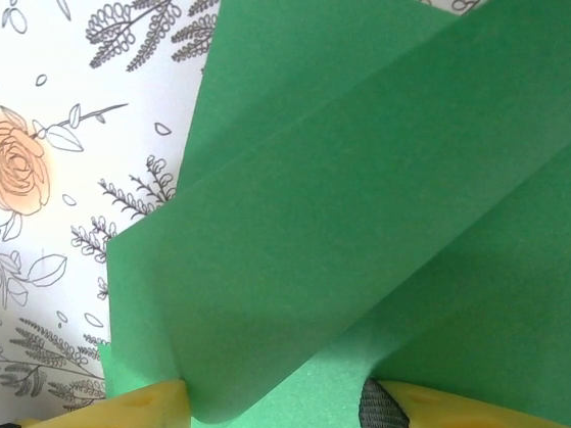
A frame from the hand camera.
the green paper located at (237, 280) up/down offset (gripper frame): up 1 inch
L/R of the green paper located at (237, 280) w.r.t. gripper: left
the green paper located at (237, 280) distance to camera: 4 inches
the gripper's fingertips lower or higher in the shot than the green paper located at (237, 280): lower
